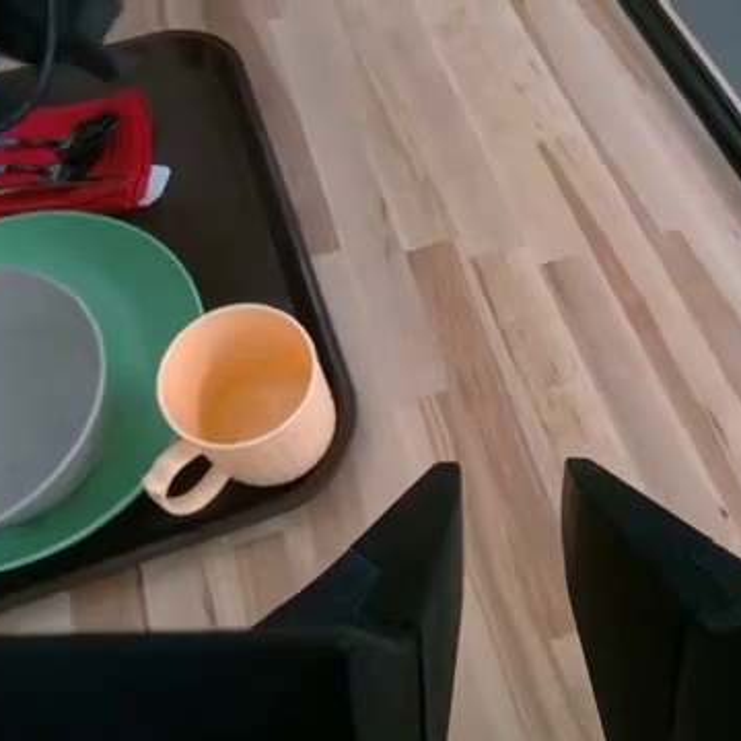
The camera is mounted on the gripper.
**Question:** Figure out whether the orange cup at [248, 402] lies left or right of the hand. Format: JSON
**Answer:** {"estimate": "left"}

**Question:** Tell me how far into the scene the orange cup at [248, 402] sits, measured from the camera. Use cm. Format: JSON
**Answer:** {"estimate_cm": 41.7}

